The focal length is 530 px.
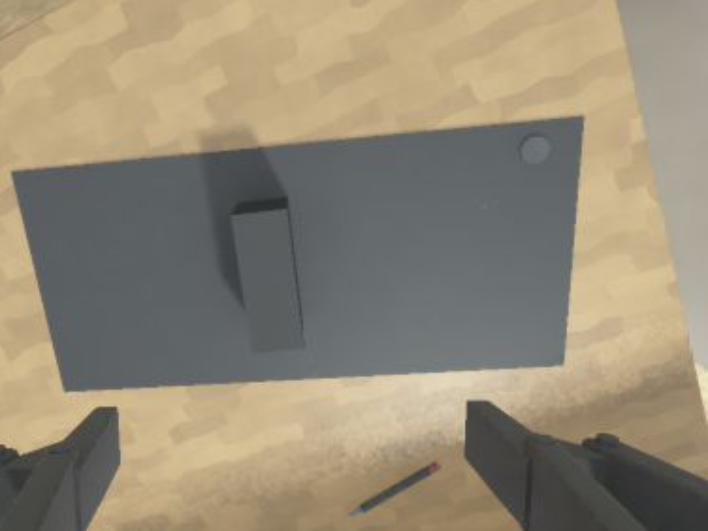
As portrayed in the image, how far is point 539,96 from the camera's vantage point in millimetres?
466

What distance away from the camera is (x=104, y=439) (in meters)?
0.129

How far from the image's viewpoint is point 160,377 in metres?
0.508

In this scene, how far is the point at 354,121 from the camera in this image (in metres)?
0.454

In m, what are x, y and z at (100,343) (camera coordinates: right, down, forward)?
(-0.255, 0.079, 0.490)

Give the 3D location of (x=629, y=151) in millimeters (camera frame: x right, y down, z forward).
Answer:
(221, -95, 489)

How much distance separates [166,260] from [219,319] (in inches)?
3.00

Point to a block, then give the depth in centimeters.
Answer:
[268, 273], 43.2 centimeters

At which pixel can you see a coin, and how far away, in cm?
[533,149], 47.5 cm

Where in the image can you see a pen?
(398, 488)

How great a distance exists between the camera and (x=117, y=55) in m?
0.413

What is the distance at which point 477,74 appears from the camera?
45.4cm

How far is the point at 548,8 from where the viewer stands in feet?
1.460

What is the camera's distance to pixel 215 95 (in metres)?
0.433
